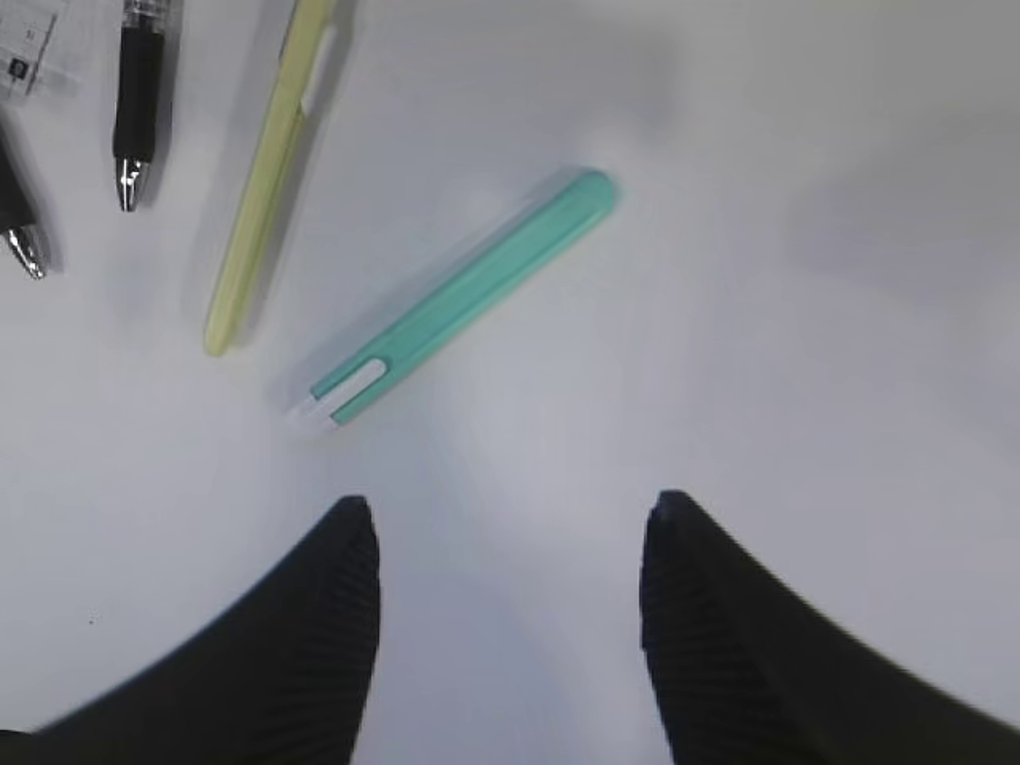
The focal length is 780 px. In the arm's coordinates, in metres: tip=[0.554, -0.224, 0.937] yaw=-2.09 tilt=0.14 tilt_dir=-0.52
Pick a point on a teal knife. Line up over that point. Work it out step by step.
Teal knife: at (461, 294)
Spot straight below the gripper: (497, 306)
Error right in the image: about -0.012 m
Error up in the image: about 0.006 m
Image right, in the arm's axes = (cos(yaw), sin(yaw)) = (cos(-2.09), sin(-2.09)) = (-0.496, -0.868)
Image up, in the arm's axes = (-sin(yaw), cos(yaw)) = (0.868, -0.496)
Move = error right * image right + error up * image up = -0.012 * (-0.496, -0.868) + 0.006 * (0.868, -0.496) = (0.011, 0.007) m
Goal = tip + move = (0.554, -0.224) + (0.011, 0.007) = (0.565, -0.217) m
Length of the move = sqrt(0.011^2 + 0.007^2) = 0.013 m
Lined up before moving (within 0.02 m)? 0.013 < 0.02, so yes
